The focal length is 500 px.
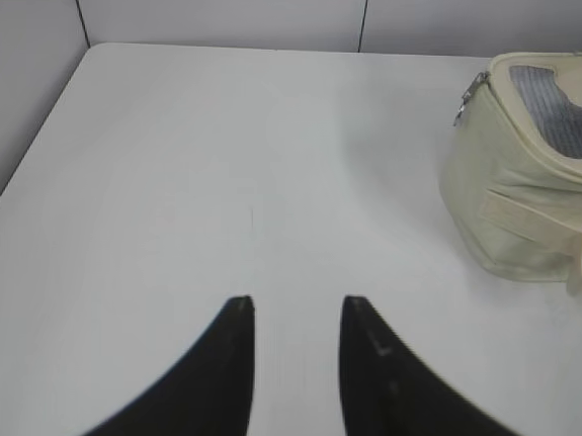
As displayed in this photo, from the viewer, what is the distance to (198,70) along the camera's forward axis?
669 millimetres

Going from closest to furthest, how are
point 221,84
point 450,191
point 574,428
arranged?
point 574,428 → point 450,191 → point 221,84

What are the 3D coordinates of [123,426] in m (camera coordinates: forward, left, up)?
(0.069, 0.023, -0.028)

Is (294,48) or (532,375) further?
(294,48)

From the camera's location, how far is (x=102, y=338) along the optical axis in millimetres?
397

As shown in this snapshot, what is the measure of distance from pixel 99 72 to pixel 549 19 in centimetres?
65.0

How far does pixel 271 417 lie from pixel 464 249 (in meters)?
0.236

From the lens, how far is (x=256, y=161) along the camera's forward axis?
21.45 inches

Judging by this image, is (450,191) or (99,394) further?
(450,191)

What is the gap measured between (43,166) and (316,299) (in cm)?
32.8

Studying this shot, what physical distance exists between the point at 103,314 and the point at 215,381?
1.189 ft

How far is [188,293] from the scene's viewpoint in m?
0.426

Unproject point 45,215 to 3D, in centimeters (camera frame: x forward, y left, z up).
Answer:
(48.2, 23.7, 0.2)

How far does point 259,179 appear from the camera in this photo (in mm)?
525

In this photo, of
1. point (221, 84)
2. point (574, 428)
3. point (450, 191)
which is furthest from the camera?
point (221, 84)

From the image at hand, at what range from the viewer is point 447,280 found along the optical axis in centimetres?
44.7

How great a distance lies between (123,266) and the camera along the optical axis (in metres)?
0.444

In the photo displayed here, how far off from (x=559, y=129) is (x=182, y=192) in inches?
13.45

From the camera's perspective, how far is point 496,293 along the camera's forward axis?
0.440 meters

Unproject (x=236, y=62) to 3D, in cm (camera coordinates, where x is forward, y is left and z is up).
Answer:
(68.8, 7.7, 21.8)

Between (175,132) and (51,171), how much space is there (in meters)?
0.139

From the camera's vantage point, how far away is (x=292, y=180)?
1.726 feet

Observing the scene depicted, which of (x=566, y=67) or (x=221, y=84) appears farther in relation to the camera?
(x=221, y=84)
